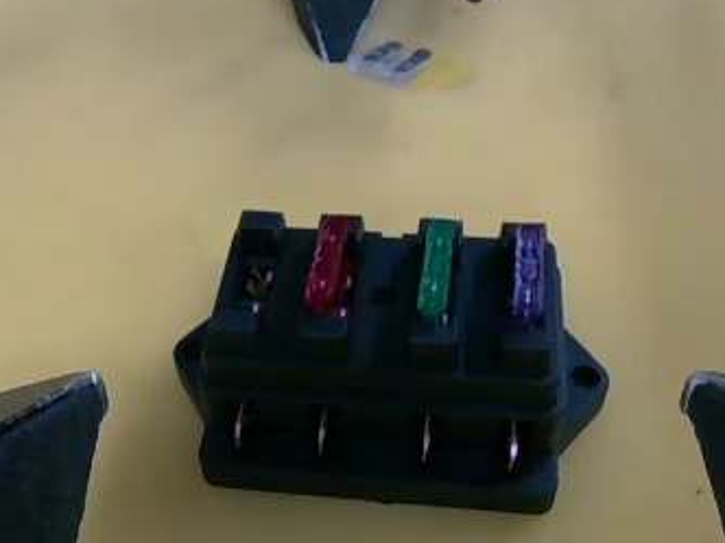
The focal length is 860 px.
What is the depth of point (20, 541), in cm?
7.5
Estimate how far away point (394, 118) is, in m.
0.22
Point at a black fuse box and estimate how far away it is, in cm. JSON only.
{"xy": [385, 373], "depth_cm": 13.6}
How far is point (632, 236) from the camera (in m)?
0.19
